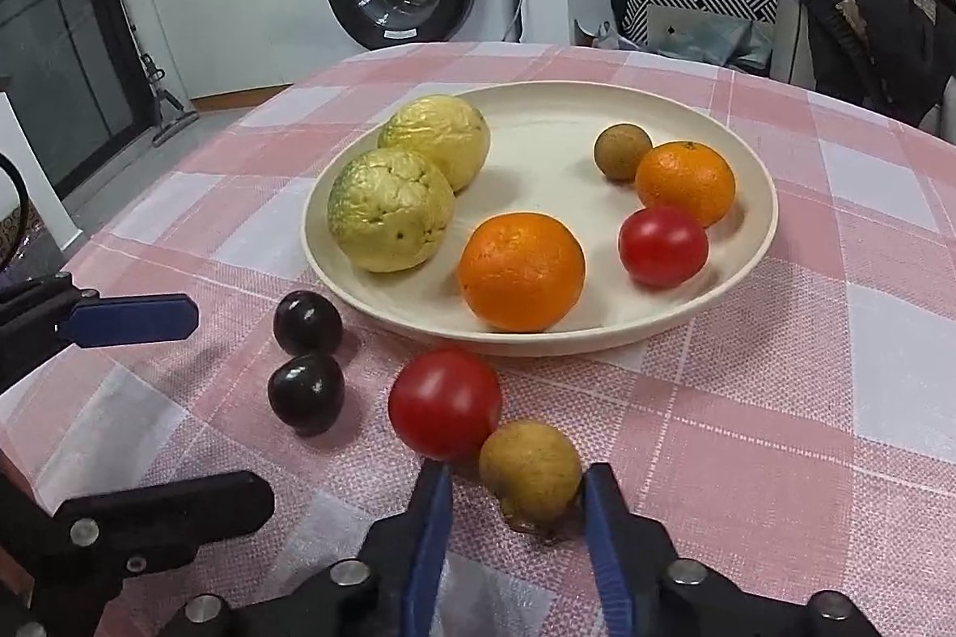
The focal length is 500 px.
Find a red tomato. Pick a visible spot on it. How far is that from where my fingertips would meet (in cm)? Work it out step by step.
Where the fingertips would meet: at (519, 496), depth ≈ 12.9 cm
Red tomato: at (444, 403), depth ≈ 12.3 cm
Forward = object depth − fingertip depth = 12.3 − 12.9 = -0.6 cm
Right of the fingertips ≈ -1.9 cm
Down from the fingertips ≈ -2.5 cm
Total distance = √(forward² + right² + down²) = √((-0.6)² + (-1.9)² + (-2.5)²) = 3.2 cm
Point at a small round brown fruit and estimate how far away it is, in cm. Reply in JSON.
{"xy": [619, 148], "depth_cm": 20.0}
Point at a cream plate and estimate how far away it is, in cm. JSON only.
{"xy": [539, 166], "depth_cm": 22.9}
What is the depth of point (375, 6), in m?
1.088
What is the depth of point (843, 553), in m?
0.108
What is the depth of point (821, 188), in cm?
21.5
